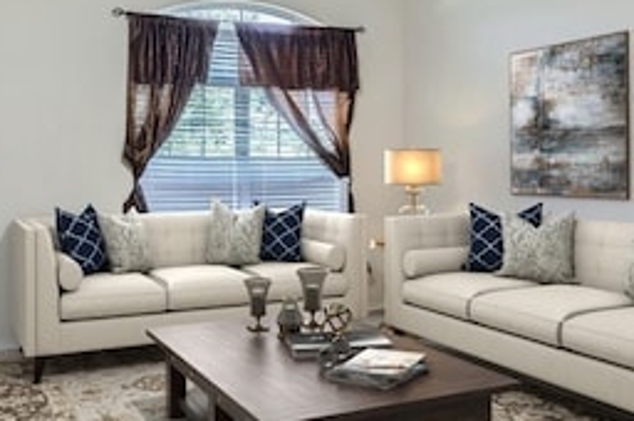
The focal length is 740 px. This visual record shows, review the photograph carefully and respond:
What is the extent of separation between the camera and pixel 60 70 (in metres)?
4.95

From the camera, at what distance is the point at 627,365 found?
3239mm

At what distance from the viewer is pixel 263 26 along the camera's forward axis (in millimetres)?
5535

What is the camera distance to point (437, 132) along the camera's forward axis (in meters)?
5.82

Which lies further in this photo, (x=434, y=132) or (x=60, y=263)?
(x=434, y=132)

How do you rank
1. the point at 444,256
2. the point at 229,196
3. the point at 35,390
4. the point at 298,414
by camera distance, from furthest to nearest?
the point at 229,196 → the point at 444,256 → the point at 35,390 → the point at 298,414

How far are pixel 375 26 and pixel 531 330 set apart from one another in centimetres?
320

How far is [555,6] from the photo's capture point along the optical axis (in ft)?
15.4

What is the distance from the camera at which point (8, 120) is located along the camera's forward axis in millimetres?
4808

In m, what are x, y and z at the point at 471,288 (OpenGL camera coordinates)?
(0.85, -0.42, -4.24)

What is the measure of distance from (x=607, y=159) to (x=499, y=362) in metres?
1.42

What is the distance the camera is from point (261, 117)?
5.73 metres

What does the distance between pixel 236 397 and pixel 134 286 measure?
198 cm

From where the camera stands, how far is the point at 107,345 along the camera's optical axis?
4.29 metres

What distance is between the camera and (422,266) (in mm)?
4700

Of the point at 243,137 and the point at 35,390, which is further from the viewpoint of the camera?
the point at 243,137

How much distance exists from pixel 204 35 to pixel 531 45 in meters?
2.30

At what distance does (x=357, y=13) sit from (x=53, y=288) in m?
3.29

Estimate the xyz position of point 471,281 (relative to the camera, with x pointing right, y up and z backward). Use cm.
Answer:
(89, -40, -443)

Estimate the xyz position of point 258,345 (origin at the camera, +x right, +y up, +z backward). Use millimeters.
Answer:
(-263, -581, -3289)

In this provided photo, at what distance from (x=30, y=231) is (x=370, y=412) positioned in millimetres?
2437

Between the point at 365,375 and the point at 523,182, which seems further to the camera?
the point at 523,182

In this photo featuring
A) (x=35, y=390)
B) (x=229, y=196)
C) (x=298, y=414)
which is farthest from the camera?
(x=229, y=196)
